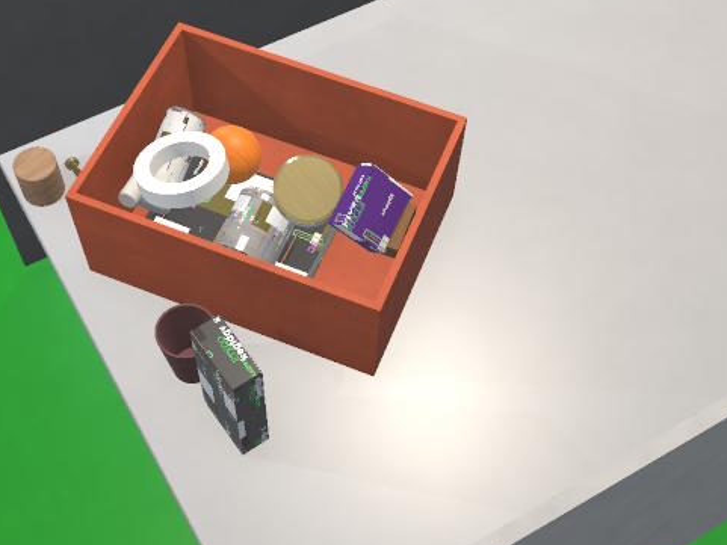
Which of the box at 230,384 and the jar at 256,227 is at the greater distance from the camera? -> the jar
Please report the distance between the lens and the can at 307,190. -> 1.35 metres
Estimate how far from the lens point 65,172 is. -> 1.55 metres
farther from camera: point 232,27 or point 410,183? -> point 232,27
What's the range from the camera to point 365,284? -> 1.47 metres
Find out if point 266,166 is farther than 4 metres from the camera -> no
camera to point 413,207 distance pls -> 1.51 metres
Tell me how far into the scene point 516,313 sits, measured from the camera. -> 1.46 metres
